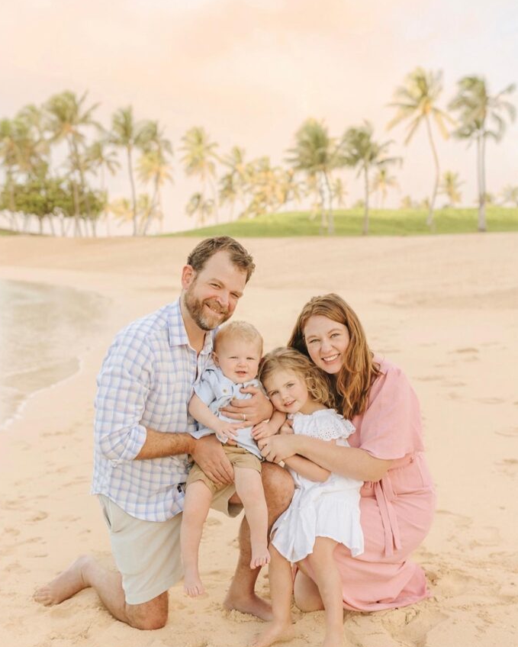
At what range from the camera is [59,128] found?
2152 inches

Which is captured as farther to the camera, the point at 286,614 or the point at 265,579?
the point at 265,579

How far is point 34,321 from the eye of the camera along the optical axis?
1579 centimetres

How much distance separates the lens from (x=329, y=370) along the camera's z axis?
317cm

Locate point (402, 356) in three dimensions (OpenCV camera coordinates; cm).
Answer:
(177, 41, 862)

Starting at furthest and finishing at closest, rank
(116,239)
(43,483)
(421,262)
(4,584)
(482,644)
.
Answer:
(116,239)
(421,262)
(43,483)
(4,584)
(482,644)

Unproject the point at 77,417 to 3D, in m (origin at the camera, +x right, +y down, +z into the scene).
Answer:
(-1.78, 0.92, 6.78)

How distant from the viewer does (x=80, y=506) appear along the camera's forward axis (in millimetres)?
4552

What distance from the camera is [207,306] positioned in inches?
125

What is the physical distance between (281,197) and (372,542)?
74386mm

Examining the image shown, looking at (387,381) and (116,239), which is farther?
(116,239)

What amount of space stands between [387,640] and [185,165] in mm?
64959

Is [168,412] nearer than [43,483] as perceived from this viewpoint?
Yes

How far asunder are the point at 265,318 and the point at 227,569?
10229 millimetres

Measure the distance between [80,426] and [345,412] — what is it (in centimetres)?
394

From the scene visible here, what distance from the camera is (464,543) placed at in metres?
3.72

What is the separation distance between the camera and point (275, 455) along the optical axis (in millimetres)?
3078

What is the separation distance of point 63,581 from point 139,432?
1.00 m

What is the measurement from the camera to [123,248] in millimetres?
40993

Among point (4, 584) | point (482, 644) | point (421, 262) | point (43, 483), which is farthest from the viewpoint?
point (421, 262)

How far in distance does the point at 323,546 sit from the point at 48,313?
15.4m

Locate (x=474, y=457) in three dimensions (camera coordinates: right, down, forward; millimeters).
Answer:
(1515, 940, 4914)

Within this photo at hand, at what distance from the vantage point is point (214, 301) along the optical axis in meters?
3.17
